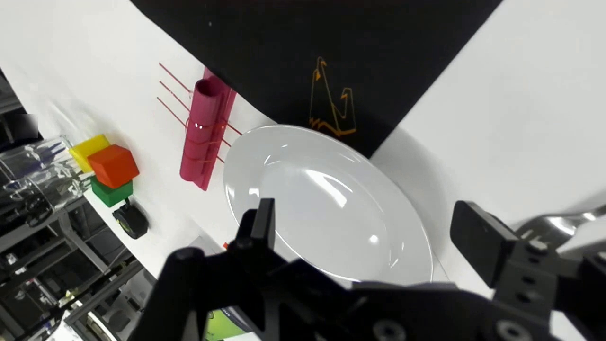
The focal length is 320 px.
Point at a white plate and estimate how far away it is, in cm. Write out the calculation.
Pixel: (350, 226)
Opposite edges: (225, 161), (431, 253)
Size in pixels = √((431 − 225)² + (253 − 161)²) = 226 px
True size ≈ 22.4 cm
Distance from the camera = focal length × true size / size in pixels = 320 × 22.4 / 226 = 31.7 cm
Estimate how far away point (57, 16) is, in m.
0.452
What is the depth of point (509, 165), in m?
0.216
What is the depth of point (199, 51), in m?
0.321
